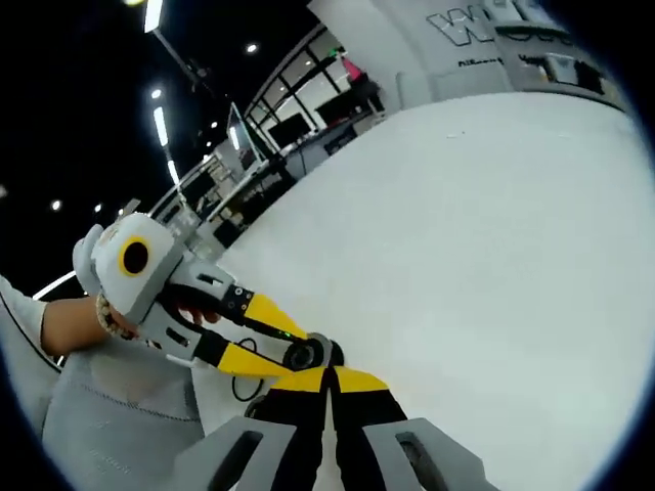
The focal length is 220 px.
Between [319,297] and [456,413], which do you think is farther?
[319,297]

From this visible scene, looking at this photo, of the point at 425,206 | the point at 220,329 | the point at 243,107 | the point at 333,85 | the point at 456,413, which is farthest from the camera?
the point at 243,107

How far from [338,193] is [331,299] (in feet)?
0.791

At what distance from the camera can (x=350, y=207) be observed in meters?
0.307

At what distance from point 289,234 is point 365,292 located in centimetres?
22.6

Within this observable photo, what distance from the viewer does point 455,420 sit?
0.071 m

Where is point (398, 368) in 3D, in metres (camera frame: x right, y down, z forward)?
(0.041, 0.064, 0.113)

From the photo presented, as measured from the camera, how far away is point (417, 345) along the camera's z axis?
0.117 meters

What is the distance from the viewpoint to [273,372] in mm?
120

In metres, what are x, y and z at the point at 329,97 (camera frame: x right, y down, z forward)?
(-0.021, -2.693, 2.837)

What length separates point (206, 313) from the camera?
17.3cm

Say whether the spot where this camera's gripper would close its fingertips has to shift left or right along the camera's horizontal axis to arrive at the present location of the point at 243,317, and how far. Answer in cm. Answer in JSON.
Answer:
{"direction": "left", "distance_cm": 6.5}

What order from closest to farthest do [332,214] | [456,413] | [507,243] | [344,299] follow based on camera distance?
[456,413], [507,243], [344,299], [332,214]

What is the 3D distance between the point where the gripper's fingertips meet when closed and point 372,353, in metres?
0.024

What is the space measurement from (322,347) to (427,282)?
0.283 ft

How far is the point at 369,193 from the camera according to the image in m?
0.303

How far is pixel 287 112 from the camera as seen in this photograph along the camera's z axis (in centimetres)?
355.3

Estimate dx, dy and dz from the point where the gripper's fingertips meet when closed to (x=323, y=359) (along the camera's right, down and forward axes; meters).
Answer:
(-0.008, 0.000, 0.000)

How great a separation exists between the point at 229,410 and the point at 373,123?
8.379 ft

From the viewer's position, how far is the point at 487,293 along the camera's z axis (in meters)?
0.110

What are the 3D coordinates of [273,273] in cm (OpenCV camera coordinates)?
(-7.8, 1.8, 29.1)

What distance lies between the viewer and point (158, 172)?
317.8 cm

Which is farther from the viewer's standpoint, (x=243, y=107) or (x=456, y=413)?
(x=243, y=107)

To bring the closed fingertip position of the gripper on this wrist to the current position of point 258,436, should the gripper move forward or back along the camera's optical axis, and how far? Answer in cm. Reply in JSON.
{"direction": "back", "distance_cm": 7.8}

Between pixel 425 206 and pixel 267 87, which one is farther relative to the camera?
pixel 267 87

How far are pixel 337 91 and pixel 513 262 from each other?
12.211 feet

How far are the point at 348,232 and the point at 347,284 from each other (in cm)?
8.6
